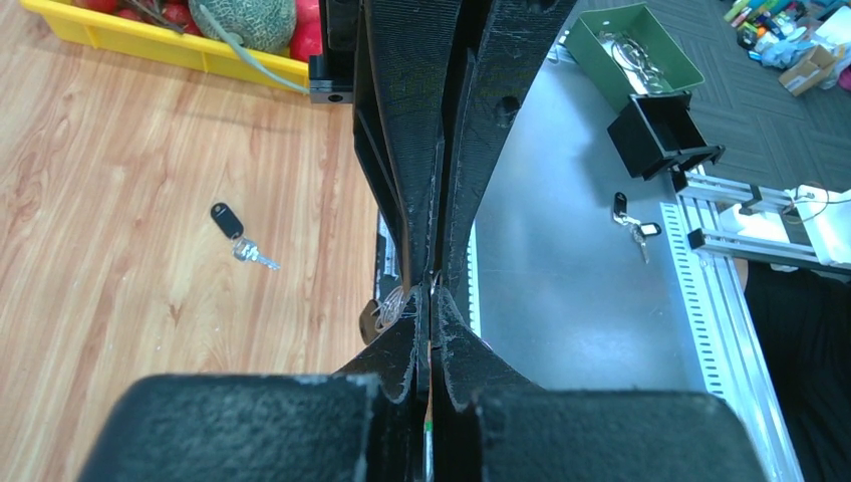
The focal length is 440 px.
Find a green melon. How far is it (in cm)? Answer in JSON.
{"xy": [258, 20], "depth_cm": 50.0}
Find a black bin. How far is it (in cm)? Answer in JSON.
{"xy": [645, 143], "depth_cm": 68.0}
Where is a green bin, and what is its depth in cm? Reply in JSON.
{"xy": [663, 50], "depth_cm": 84.0}
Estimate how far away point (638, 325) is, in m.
0.606
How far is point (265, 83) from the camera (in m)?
0.583
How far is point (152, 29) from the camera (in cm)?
49.4
